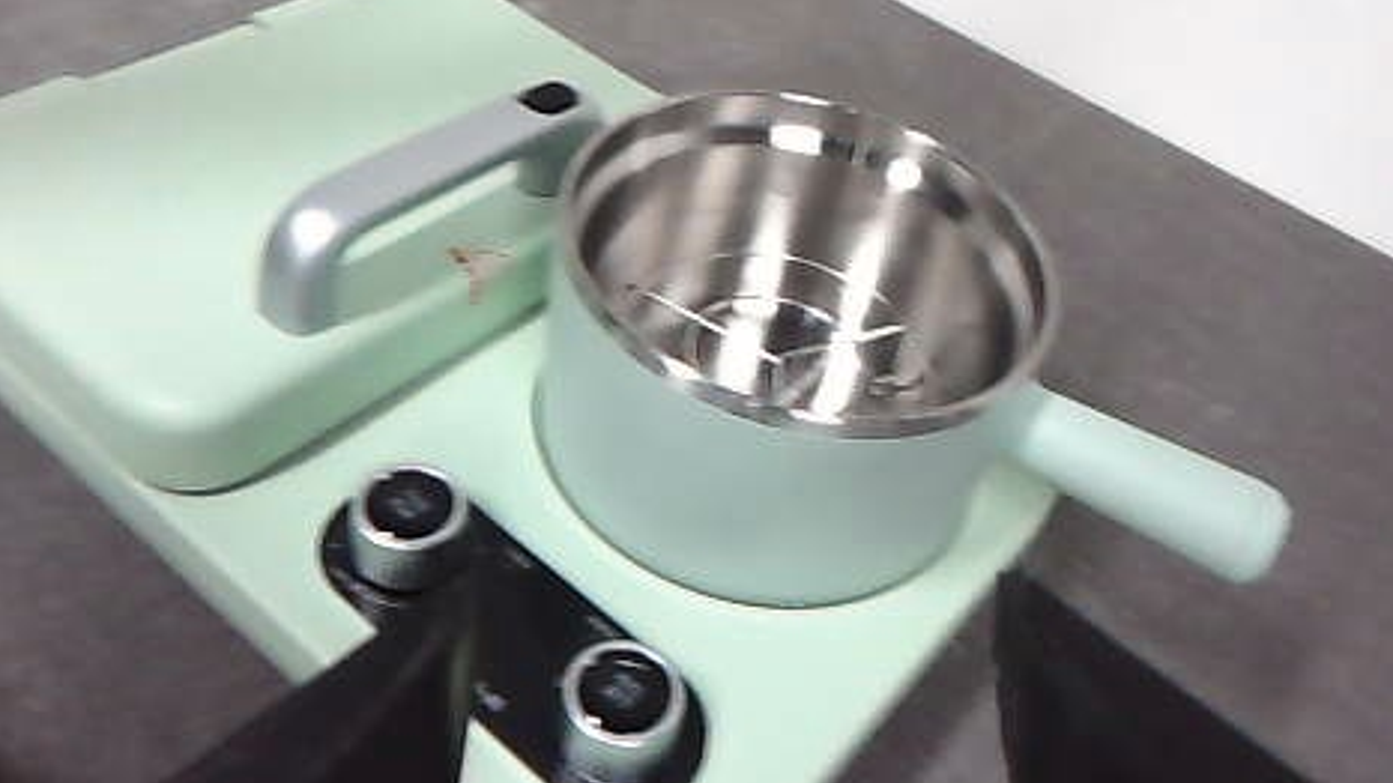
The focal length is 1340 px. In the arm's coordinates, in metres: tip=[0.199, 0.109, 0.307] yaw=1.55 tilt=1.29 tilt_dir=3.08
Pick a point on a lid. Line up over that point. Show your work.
Lid: at (94, 213)
Going straight down, the gripper lands: below the picture
Error right in the picture ~ -0.184 m
Error up in the picture ~ 0.285 m
Picture right, in the arm's axes = (cos(yaw), sin(yaw)) = (cos(1.55), sin(1.55)) = (0.021, 1.000)
Picture up, in the arm's axes = (-sin(yaw), cos(yaw)) = (-1.000, 0.021)
Move = error right * picture right + error up * picture up = -0.184 * (0.021, 1.000) + 0.285 * (-1.000, 0.021) = (-0.289, -0.178) m
Target = tip + move = (0.199, 0.109) + (-0.289, -0.178) = (-0.090, -0.069) m
Distance to move = sqrt((-0.289)**2 + (-0.178)**2) = 0.339 m
Lined up before moving (within 0.02 m)? 0.339 >= 0.02, so no
